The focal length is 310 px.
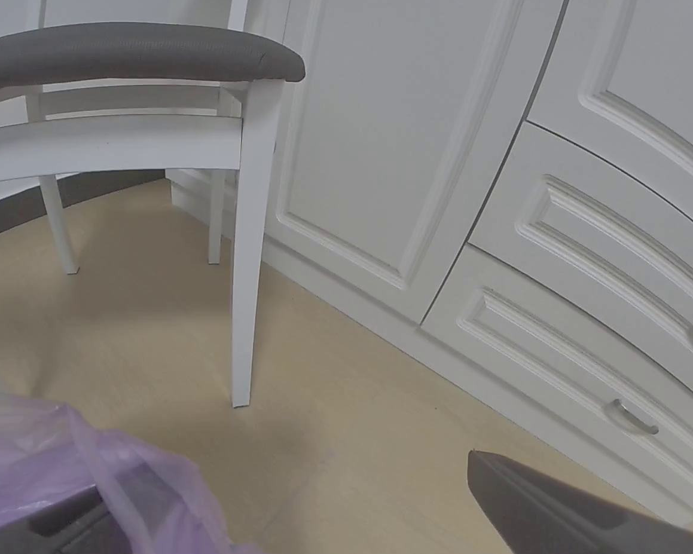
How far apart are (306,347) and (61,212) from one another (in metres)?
0.555

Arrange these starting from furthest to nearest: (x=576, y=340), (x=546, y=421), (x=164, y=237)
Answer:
(x=164, y=237) → (x=546, y=421) → (x=576, y=340)

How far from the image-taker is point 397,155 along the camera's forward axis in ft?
1.479

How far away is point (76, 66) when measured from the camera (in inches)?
4.65

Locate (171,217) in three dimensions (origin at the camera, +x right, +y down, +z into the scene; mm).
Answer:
(-489, -177, 794)

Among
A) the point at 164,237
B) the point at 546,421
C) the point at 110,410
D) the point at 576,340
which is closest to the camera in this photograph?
the point at 110,410

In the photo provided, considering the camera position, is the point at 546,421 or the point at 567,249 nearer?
the point at 567,249

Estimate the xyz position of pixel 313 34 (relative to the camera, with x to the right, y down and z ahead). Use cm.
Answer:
(-4.5, -39.1, 42.9)

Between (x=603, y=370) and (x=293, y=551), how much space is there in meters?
0.504

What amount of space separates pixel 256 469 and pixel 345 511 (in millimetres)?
131

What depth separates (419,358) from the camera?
22.96 inches

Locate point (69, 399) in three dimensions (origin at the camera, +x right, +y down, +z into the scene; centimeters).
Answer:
(-41.0, 17.4, 33.0)

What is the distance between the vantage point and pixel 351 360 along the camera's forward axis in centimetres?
55.3

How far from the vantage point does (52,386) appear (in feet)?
1.091

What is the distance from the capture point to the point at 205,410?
396 mm

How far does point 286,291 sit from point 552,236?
0.505 meters

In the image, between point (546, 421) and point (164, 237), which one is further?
point (164, 237)

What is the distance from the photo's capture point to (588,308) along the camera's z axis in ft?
1.221

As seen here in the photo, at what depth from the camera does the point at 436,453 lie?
17.14 inches

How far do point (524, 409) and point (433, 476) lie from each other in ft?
0.725

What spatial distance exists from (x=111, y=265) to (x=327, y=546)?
68.6 centimetres

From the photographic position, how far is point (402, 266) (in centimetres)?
52.0

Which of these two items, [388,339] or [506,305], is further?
[388,339]
